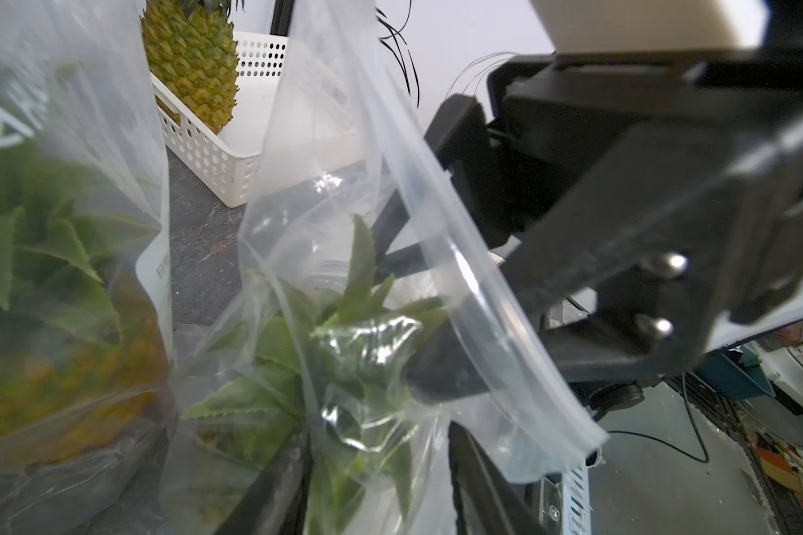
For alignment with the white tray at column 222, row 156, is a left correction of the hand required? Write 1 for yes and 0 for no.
1
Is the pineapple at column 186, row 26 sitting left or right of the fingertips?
left
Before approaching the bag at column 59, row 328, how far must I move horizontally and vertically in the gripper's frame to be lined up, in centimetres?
left 10.5 and up 2.6
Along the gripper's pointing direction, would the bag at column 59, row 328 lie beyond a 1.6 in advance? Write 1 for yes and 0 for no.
0
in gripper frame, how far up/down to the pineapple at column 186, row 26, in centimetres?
up 15.8
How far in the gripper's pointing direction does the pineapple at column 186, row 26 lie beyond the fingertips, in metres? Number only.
0.349
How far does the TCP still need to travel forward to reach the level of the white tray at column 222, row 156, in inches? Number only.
11.0
